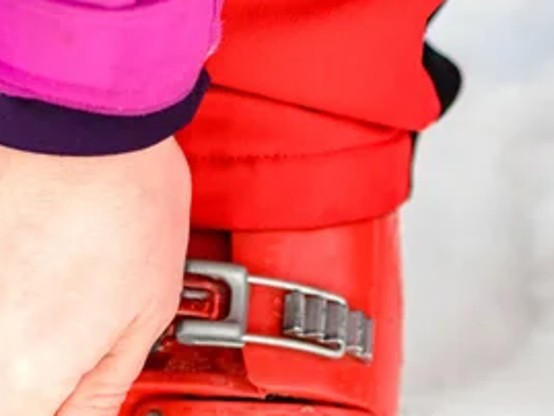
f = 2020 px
Edge to edge, how wide is the metal buckle lever located at (297, 324)?
1.1in
Roughly how far is the jacket cuff located at (66, 38) from the purple cuff trim located at (58, 120) in the actual scene?
1.3in
the depth at the purple cuff trim located at (58, 120)?
27.4in
